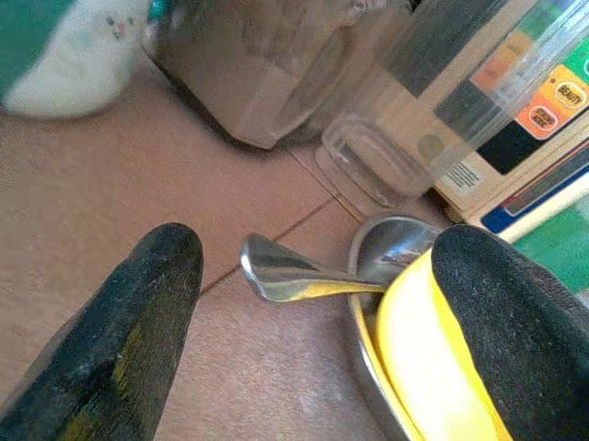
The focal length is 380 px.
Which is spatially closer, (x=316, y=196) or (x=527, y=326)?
(x=527, y=326)

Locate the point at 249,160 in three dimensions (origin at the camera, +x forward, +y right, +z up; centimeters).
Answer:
(22.3, -2.8, 3.6)

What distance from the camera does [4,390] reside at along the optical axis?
0.100 metres

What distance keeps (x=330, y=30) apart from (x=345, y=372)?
15.5 cm

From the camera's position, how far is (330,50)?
0.583ft

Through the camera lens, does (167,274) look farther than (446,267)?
No

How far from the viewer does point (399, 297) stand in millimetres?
142

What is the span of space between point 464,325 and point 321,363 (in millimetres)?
89

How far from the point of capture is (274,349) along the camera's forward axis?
0.152 m

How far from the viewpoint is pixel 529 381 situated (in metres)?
0.065

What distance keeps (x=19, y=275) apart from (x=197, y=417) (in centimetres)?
7.4

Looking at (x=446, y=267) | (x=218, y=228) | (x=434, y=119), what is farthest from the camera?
(x=434, y=119)

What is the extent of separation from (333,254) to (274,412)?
0.098 m

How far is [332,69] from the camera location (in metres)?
0.192

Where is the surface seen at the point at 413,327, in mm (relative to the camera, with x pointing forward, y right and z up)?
(130, 41, -38)

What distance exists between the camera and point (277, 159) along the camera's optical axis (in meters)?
0.242

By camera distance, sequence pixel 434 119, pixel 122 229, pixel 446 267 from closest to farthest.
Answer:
pixel 446 267, pixel 122 229, pixel 434 119

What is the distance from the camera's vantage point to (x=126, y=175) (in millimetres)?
165

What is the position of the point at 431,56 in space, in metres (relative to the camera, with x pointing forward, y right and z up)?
(0.220, 0.081, 0.099)

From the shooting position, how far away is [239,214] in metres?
0.190

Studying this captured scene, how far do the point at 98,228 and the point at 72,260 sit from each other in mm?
17

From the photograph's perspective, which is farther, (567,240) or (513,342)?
(567,240)

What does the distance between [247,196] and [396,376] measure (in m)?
0.117
